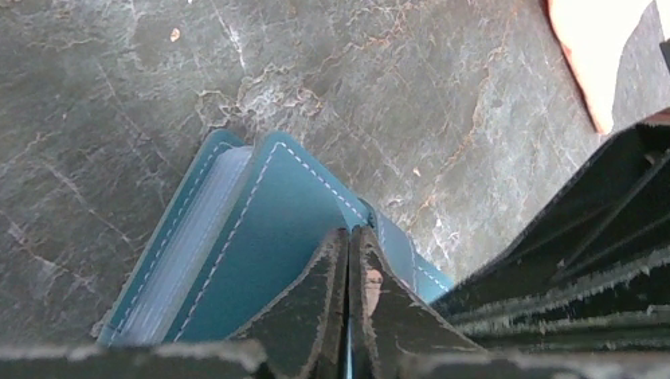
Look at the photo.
What's the camera's distance to point column 564, row 136?
[1] 19 inches
[2] 9 inches
[3] 13 inches
Answer: [3] 13 inches
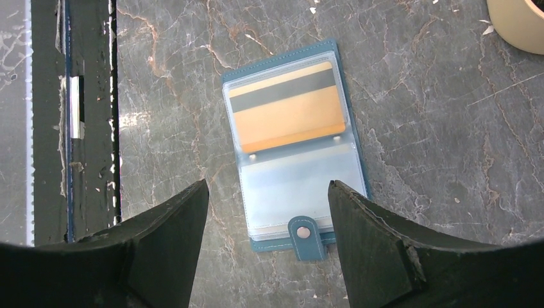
What's the camera's distance to point column 342, row 116?
[1] 6 inches
[2] 3 inches
[3] 4 inches
[4] 8 inches
Answer: [4] 8 inches
